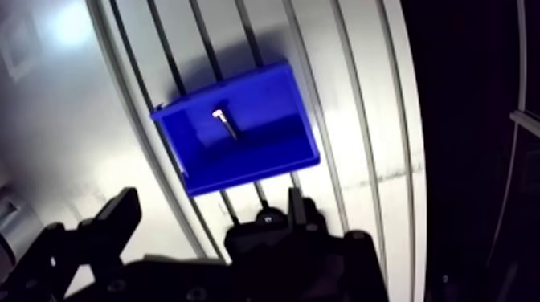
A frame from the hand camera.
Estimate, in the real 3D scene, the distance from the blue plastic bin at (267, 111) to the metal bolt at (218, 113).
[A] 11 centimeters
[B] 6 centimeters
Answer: B
